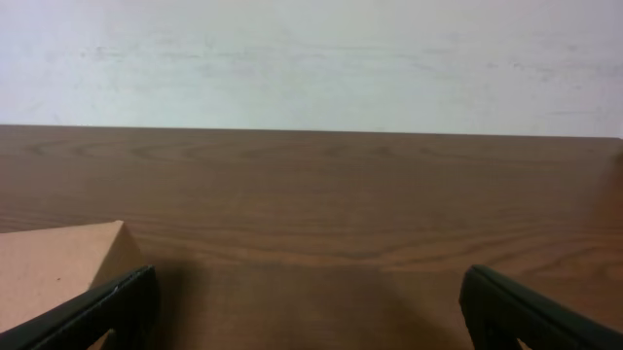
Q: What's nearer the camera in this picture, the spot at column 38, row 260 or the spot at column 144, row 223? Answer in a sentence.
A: The spot at column 38, row 260 is the nearer one.
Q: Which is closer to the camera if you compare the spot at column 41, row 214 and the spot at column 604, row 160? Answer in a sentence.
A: The spot at column 41, row 214 is nearer.
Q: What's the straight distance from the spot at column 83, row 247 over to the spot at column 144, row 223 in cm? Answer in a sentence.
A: I get 17.7 centimeters.
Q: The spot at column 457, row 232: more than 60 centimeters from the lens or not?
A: No
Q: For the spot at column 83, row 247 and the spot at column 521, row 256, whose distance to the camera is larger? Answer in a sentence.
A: That's the spot at column 521, row 256.
